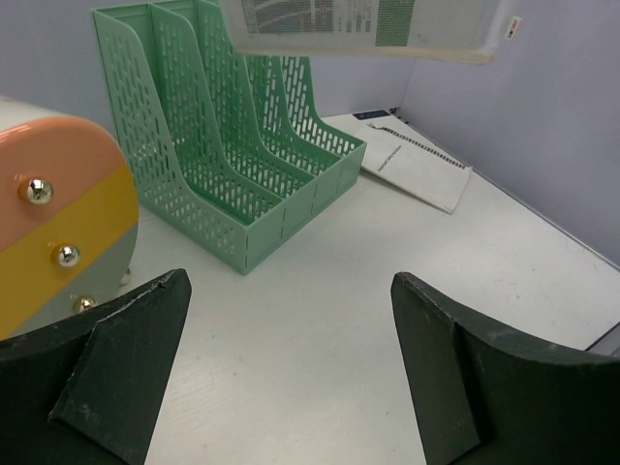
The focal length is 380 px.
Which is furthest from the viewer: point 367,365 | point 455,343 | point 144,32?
point 144,32

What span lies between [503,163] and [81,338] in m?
0.935

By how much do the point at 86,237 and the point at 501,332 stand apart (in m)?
0.389

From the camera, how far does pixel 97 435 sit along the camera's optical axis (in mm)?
86

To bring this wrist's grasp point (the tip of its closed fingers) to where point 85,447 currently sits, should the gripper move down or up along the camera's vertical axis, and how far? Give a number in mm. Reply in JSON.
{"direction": "down", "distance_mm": 30}

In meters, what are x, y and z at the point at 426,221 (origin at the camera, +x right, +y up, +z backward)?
(0.223, 0.027, -0.682)

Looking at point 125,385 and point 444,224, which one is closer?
point 125,385

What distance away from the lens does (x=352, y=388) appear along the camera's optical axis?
43.7cm

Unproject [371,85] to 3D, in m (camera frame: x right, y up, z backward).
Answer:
(0.173, 0.379, -0.955)

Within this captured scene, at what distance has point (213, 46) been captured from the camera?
0.568 metres

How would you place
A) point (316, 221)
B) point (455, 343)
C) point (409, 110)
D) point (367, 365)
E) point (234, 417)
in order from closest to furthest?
point (455, 343) → point (234, 417) → point (367, 365) → point (316, 221) → point (409, 110)

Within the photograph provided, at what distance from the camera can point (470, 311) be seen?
100 mm

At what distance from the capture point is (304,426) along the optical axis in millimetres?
399

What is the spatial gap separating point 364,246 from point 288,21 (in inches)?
13.48

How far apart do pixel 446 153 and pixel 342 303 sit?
53.0cm

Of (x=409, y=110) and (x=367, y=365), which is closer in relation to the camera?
(x=367, y=365)

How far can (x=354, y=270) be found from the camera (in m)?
0.571

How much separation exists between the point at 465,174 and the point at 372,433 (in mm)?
598

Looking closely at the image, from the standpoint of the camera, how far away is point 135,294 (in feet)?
0.372

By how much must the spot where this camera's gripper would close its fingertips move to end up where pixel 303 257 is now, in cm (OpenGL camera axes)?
(0.7, -1.5, -42.8)

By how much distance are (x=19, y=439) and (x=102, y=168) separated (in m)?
0.349

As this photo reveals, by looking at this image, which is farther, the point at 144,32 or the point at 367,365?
the point at 144,32

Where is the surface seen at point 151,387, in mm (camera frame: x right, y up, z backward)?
(-46, -47, -116)

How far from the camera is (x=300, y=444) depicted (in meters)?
0.386

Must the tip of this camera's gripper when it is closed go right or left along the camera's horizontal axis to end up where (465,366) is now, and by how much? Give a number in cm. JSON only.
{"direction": "right", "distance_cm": 4.0}

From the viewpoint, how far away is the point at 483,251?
2.114 ft

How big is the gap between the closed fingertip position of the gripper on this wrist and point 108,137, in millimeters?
304
